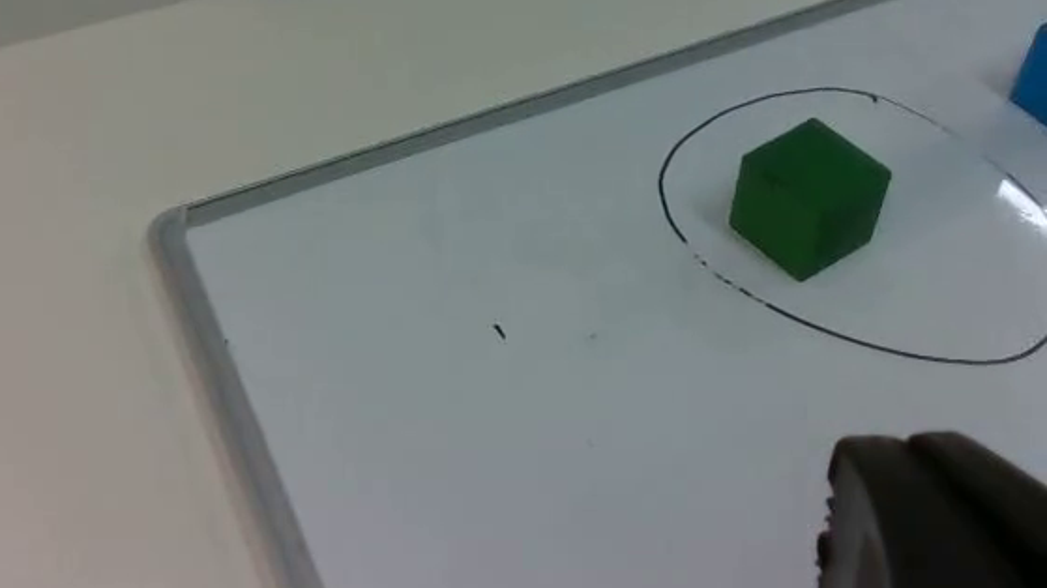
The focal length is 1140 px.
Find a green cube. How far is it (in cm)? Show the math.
Pixel: (811, 190)
Edges: (744, 155), (866, 240)
Apparent size = √((866 − 744)² + (240 − 155)²) = 149 px
True size ≈ 7.6 cm
Depth = focal length × true size / apparent size = 1140 × 7.6 / 149 = 58.1 cm
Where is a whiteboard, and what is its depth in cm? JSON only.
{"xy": [525, 399], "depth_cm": 51.7}
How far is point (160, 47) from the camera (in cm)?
72.4
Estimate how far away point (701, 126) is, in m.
0.65
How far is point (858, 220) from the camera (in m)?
0.56
